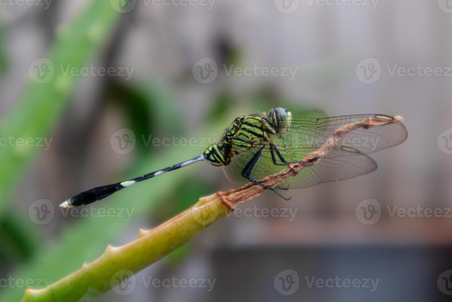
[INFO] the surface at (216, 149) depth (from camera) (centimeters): 8
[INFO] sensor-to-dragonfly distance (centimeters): 8
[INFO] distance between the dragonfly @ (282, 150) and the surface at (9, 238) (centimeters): 8
